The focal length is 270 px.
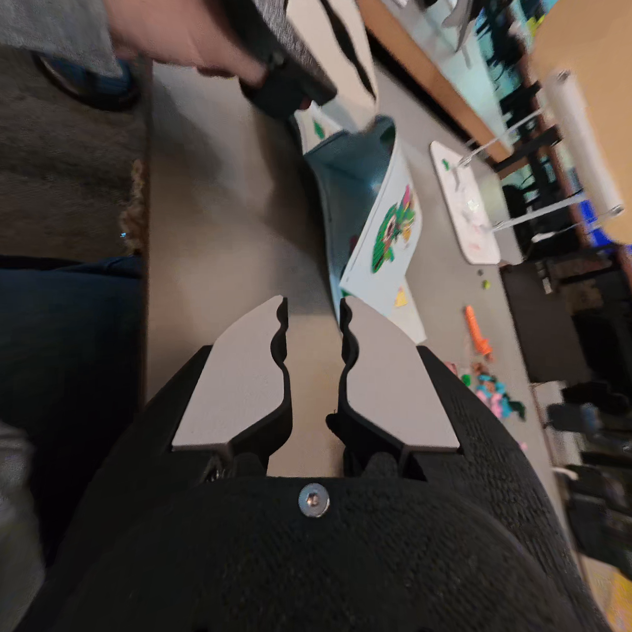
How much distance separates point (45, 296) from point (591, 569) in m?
0.850

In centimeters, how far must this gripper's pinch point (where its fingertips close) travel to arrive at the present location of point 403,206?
12.8

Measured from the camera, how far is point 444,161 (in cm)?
46.7

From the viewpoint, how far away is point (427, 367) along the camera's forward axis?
8.5 cm

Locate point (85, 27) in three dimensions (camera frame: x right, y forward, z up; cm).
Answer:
(-9.9, 11.4, 12.4)

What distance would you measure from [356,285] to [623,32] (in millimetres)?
457

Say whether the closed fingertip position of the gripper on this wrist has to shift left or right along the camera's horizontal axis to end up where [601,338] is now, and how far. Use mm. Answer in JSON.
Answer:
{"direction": "right", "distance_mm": 1446}

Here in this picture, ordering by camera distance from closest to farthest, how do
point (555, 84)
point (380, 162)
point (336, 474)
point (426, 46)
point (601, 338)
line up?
1. point (336, 474)
2. point (380, 162)
3. point (555, 84)
4. point (426, 46)
5. point (601, 338)

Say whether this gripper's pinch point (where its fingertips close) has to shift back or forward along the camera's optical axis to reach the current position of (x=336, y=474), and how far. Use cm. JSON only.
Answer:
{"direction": "forward", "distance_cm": 5.1}

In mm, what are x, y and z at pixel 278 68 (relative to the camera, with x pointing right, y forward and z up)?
(-17, 124, 116)

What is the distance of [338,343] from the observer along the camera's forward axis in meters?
0.228

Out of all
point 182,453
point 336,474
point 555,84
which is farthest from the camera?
point 555,84

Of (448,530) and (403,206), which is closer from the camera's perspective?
(448,530)

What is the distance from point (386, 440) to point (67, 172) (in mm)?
1056

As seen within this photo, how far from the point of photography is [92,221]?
2.423ft

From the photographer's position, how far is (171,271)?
0.161 m

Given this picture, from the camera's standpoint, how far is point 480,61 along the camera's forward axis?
2.211 feet

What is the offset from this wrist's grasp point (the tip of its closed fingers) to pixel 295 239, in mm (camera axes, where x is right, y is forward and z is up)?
(-17, 81, 57)

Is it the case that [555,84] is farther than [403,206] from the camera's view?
Yes

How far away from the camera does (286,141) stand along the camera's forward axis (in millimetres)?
248

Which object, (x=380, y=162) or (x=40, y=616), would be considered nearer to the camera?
(x=40, y=616)

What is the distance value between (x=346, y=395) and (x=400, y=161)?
0.192 metres

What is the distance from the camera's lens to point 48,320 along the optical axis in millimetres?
228

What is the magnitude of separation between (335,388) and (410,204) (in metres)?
0.166

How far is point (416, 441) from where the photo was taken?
0.210 feet

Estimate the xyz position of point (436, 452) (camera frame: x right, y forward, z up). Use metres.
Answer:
(0.028, 0.062, -0.032)

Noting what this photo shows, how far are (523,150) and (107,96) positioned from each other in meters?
1.185
